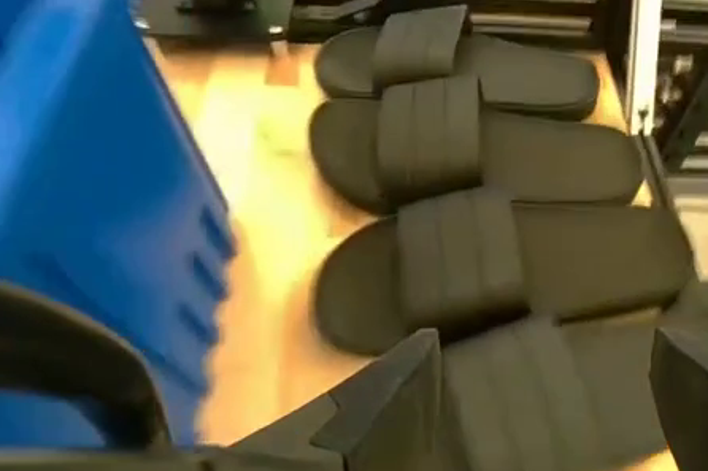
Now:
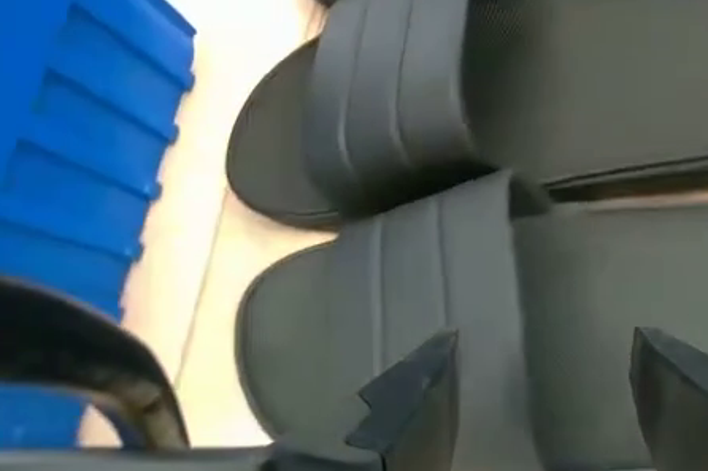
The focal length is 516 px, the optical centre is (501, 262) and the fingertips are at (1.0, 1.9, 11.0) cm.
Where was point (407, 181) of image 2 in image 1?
[478, 318]
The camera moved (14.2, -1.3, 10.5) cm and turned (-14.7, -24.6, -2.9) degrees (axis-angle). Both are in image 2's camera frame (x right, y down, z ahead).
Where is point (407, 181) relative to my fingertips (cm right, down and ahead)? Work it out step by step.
Match in image 1: (478, 318)
Lens distortion: small
With the camera's turn undone = (478, 318) rotated by (14.7, 24.6, 2.9) degrees = (712, 187)
Disparity in x = 712 - 407 = 305 px
Pixels from centre = 712 - 501 = 211 px
Depth = (focal length * move right - pixels from centre * move ahead) / disparity = (516 * 14.2 - 211 * 10.5) / 305 = (7327.2 - 2215.5) / 305 = 5111.7 / 305 = 16.8 cm
Right of the camera = (x - centre x) * depth / focal length = (407 - 501) * 16.8 / 516 = -3.1 cm
Down from the camera = (y - centre y) * depth / focal length = (181 - 262) * 16.8 / 516 = -2.6 cm
Offset = (right, down, depth) - fingertips = (-3.1, -2.6, 16.8) - (1.0, 1.9, 11.0) = (-4.1, -4.5, 5.8) cm
If I closed now, would that point be between the fingertips? no
